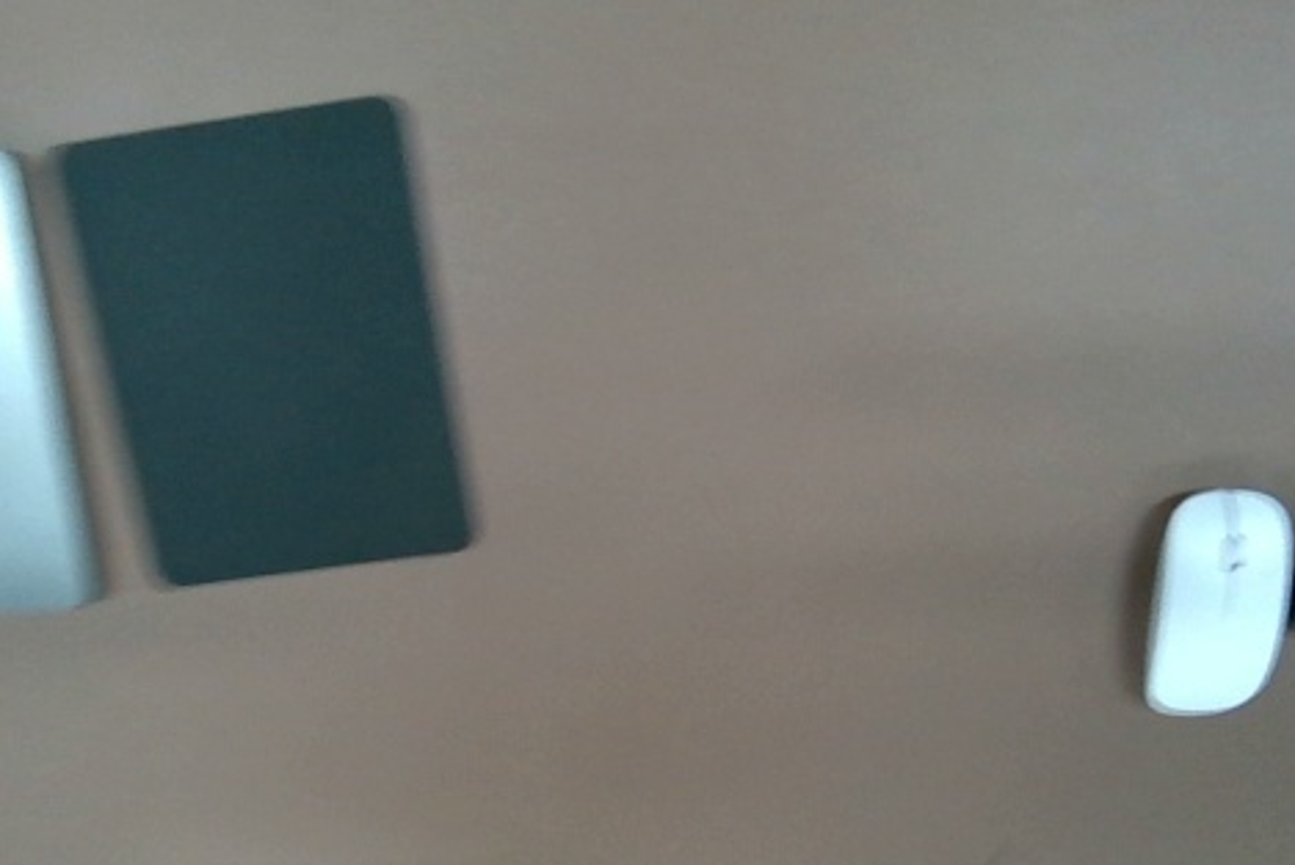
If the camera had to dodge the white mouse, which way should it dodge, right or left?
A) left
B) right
A
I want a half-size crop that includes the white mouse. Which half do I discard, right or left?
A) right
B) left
B
